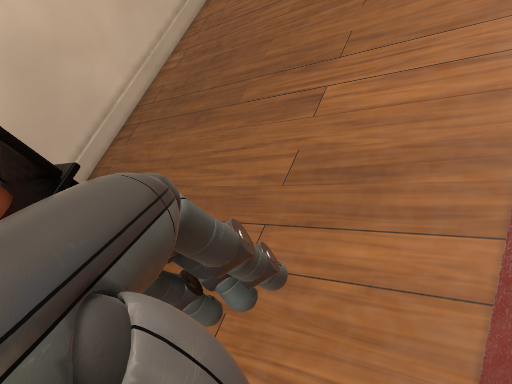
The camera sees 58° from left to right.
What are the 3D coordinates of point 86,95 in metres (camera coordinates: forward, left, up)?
(2.240, 0.829, 0.472)

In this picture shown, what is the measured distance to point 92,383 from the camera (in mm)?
78

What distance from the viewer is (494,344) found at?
732 mm

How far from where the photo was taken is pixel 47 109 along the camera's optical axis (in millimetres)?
2104

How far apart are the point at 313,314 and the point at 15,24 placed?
184.9cm

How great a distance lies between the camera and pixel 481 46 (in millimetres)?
1162

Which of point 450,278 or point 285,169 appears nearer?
point 450,278

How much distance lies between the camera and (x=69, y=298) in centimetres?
8.1

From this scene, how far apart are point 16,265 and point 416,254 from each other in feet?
3.05

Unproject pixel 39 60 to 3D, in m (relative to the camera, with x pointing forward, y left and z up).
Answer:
(2.080, 0.983, 0.597)

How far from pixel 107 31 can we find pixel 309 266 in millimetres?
1819

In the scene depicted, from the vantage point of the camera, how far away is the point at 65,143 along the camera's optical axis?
2164mm

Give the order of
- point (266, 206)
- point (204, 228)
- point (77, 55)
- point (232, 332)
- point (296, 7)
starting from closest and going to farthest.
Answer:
1. point (204, 228)
2. point (232, 332)
3. point (266, 206)
4. point (296, 7)
5. point (77, 55)

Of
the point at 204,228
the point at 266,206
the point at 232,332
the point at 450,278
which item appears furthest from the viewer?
the point at 266,206

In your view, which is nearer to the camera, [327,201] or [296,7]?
[327,201]

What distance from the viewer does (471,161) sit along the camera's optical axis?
3.211ft

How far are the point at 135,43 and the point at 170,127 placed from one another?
2.417ft

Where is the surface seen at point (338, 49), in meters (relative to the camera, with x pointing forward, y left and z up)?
(1.552, -0.279, 0.483)

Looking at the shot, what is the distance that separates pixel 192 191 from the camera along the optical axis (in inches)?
61.83

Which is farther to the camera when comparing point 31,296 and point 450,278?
point 450,278

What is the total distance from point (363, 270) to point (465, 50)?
65.4 cm

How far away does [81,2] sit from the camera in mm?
2224

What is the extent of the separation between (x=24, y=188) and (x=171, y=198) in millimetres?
1476
